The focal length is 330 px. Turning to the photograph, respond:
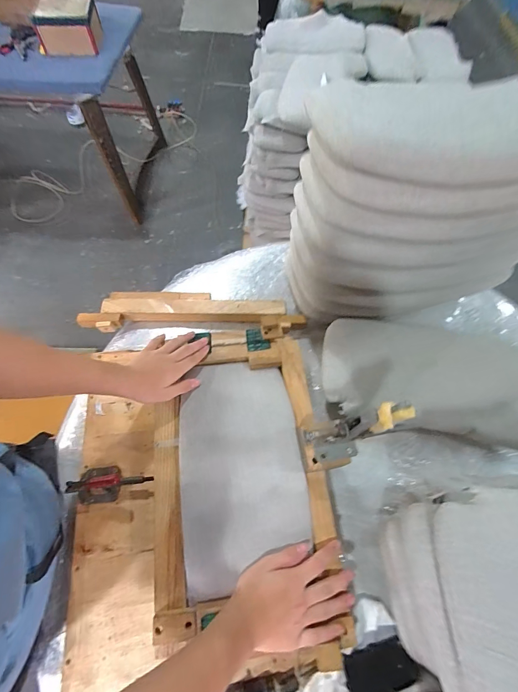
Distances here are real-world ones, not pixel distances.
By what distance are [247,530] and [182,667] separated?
7.06 inches

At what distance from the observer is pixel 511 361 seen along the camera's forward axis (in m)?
0.66

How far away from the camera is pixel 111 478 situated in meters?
0.53

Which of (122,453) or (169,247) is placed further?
(169,247)

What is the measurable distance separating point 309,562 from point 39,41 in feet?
7.34

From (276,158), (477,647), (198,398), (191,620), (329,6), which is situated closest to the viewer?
(477,647)

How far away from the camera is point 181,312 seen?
74.4cm

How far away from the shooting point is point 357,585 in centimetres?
56.7

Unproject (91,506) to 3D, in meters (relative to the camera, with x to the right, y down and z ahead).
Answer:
(-0.284, 0.271, 0.572)

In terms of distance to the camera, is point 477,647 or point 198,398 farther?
point 198,398

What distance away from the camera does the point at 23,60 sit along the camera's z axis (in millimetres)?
1440

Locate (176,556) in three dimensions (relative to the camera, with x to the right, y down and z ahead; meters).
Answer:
(-0.129, 0.325, 0.530)

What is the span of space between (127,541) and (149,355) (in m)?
0.31

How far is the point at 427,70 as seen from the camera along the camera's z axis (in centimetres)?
137.4

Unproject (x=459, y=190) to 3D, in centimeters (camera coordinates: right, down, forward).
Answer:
(28.8, -22.5, 46.6)

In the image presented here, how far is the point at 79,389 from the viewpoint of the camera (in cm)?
48.5

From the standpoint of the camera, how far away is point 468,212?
1.653 feet

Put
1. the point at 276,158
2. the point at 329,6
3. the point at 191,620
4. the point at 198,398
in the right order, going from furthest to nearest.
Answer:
the point at 329,6 > the point at 276,158 > the point at 198,398 > the point at 191,620

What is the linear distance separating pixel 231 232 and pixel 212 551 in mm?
1686

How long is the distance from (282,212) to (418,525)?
4.266ft

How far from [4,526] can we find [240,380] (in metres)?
0.38

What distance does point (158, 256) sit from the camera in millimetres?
1812

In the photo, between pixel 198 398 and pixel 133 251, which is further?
pixel 133 251
